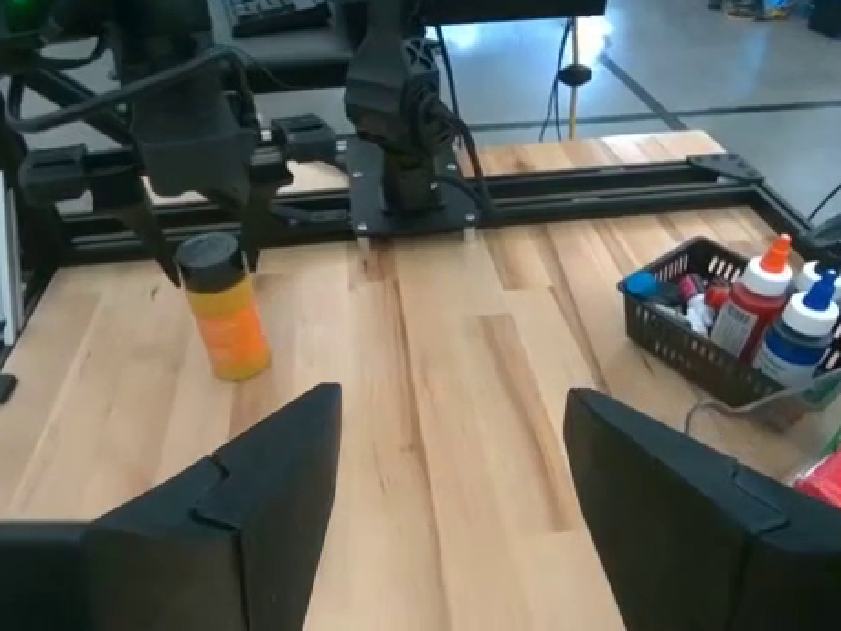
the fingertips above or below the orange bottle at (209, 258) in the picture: Below.
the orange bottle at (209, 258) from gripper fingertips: 0.334 meters.
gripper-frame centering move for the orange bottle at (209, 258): Left 0.149 meters; down 0.057 meters.
